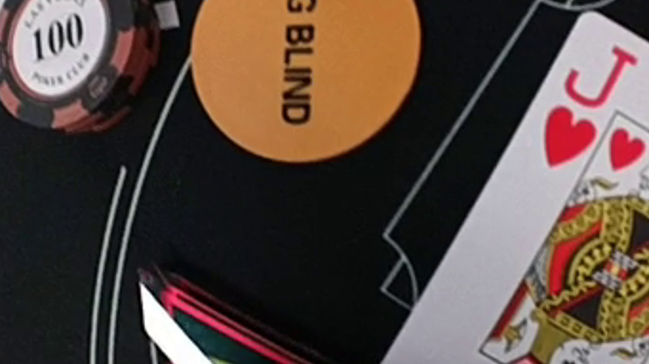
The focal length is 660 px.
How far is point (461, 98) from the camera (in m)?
0.132
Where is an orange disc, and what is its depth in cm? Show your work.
Location: (305, 29)
Edge pixels: (193, 47), (419, 47)
Span in pixels = 419 - 193 = 226 px
Real span: about 4.8 cm
Depth = focal length * real span / span in pixels = 660 * 4.8 / 226 = 14.0 cm
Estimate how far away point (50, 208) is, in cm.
14.0
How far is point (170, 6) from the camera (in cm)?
14.0
